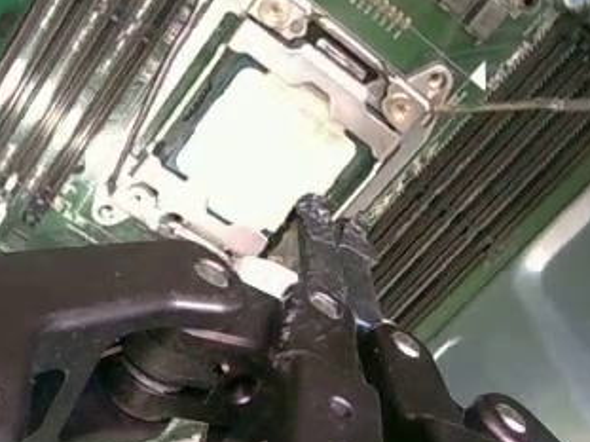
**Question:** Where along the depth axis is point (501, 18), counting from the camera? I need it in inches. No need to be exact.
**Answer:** I'd say 9 inches.

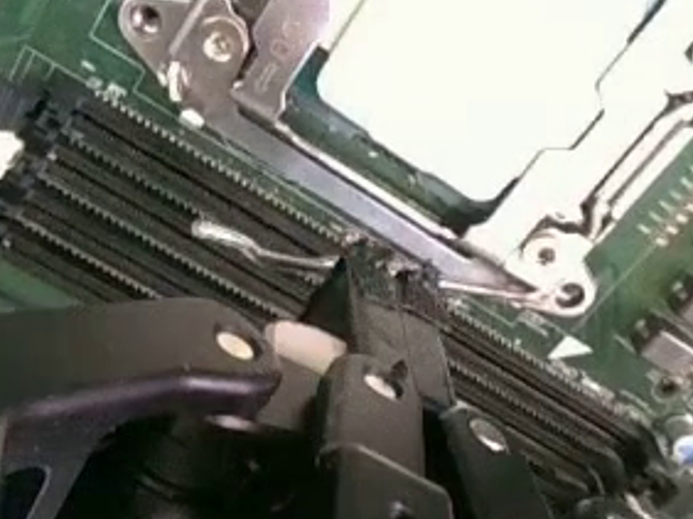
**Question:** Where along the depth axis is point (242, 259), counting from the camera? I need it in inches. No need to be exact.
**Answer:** I'd say 7 inches.

